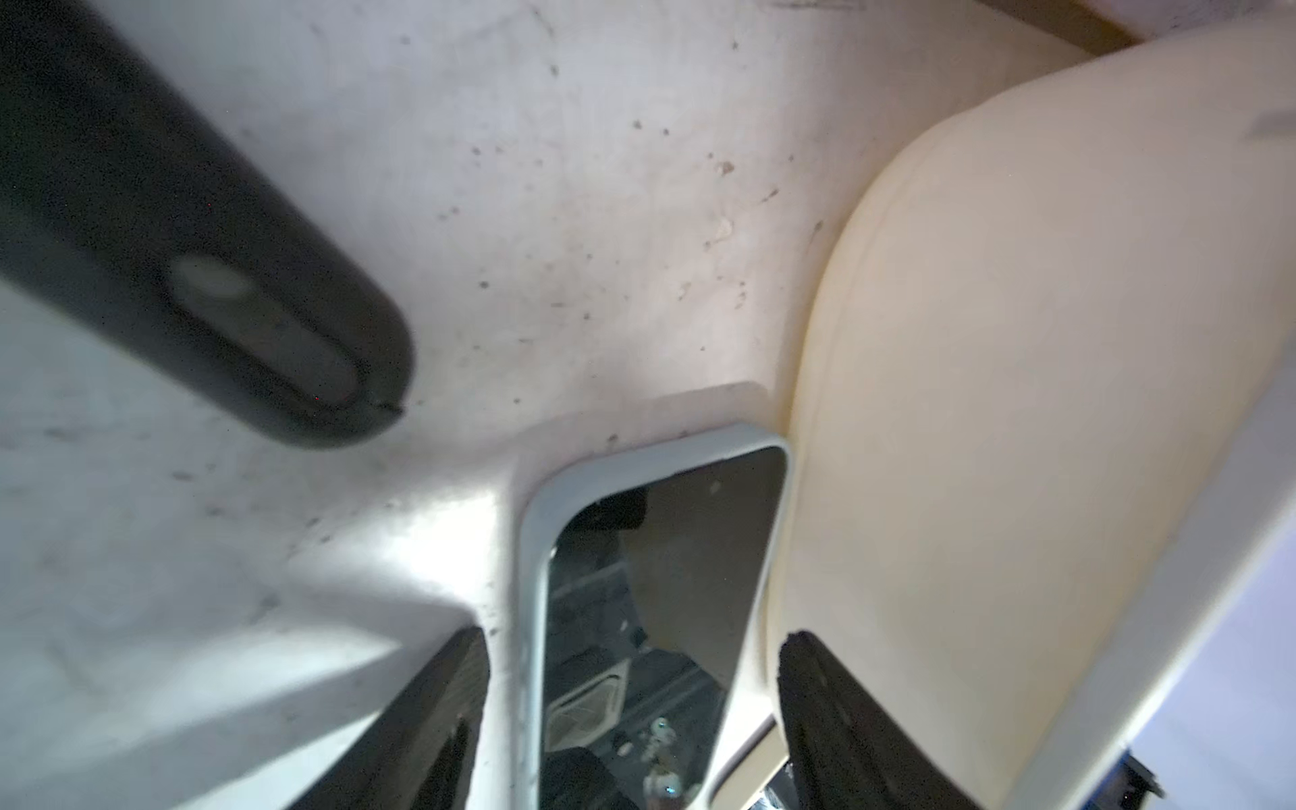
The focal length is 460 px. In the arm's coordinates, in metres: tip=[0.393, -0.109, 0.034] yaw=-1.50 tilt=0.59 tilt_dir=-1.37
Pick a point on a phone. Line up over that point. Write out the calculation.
Phone: at (653, 595)
Spot straight below the gripper: (609, 615)
Gap right in the image ≈ 0.012 m
Gap up in the image ≈ -0.001 m
Image right, in the arm's axes = (cos(yaw), sin(yaw)) = (cos(-1.50), sin(-1.50)) = (0.071, -0.997)
Image up, in the arm's axes = (-sin(yaw), cos(yaw)) = (0.997, 0.071)
Move = gap right × image right + gap up × image up = 0.012 × (0.071, -0.997) + (-0.001) × (0.997, 0.071) = (0.000, -0.012) m
Target = tip + move = (0.393, -0.109) + (0.000, -0.012) = (0.393, -0.121) m
Length of the move = √(0.000² + (-0.012)²) = 0.012 m
Lined up before moving (within 0.02 m)? 0.012 < 0.02, so yes
